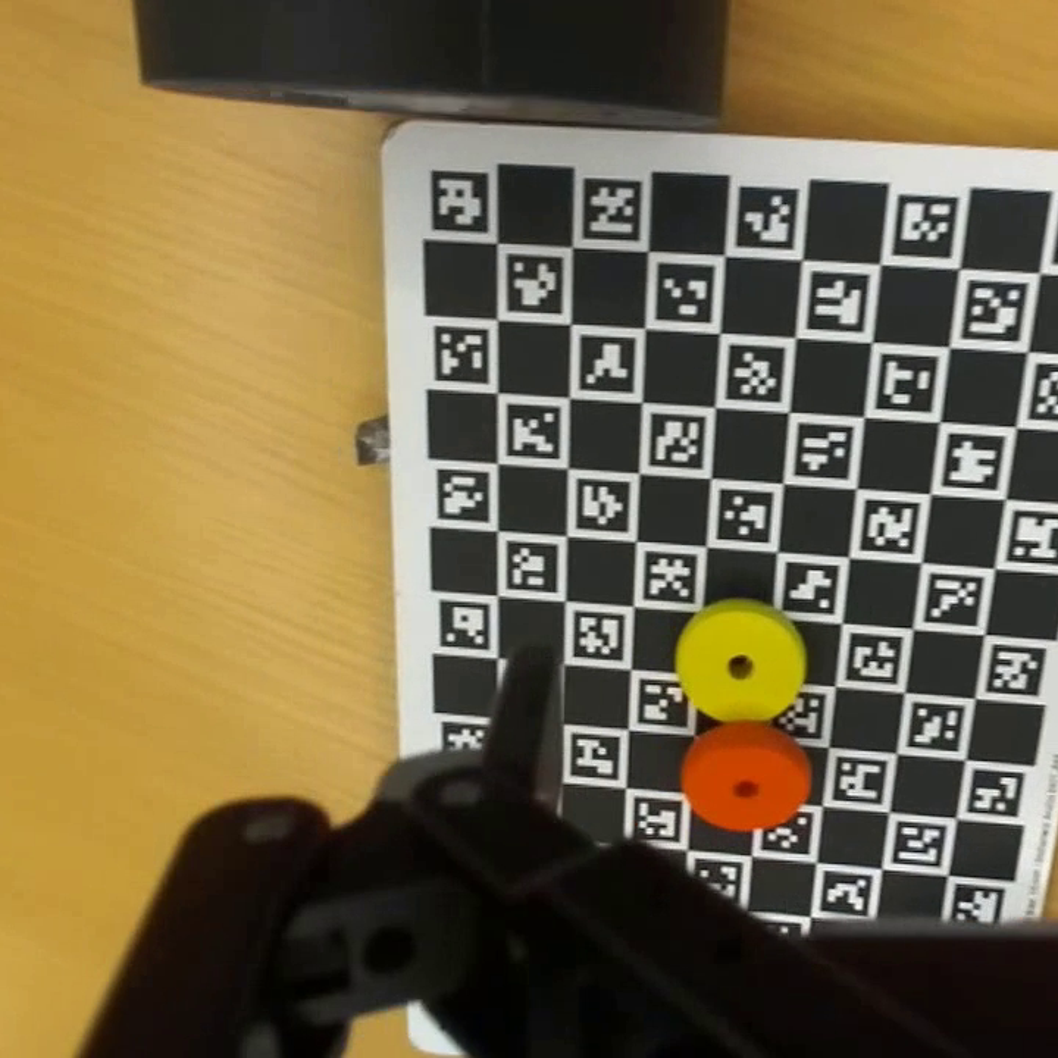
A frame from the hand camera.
The estimated width of the yellow disc @ (741, 644) is 1.4 inches.
Side to side, the width of the orange disc @ (747, 766) is about 1.4 inches.
Seen from the camera, the orange disc @ (747, 766) lies at a depth of 12.0 inches.
